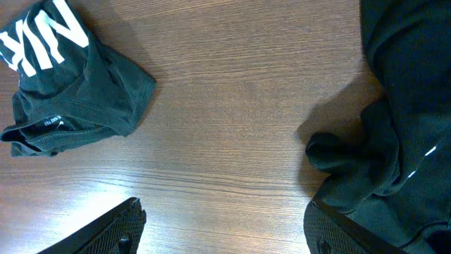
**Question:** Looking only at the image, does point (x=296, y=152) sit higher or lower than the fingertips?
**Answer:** Higher.

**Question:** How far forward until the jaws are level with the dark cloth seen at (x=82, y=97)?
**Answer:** 9.3 inches.

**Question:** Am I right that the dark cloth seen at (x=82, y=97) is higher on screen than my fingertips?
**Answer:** Yes.

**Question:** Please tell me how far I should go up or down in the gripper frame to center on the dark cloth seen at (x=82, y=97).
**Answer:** Down: 1.0 inches.

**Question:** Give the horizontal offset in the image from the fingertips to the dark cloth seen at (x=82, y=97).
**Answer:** Left: 8.0 inches.

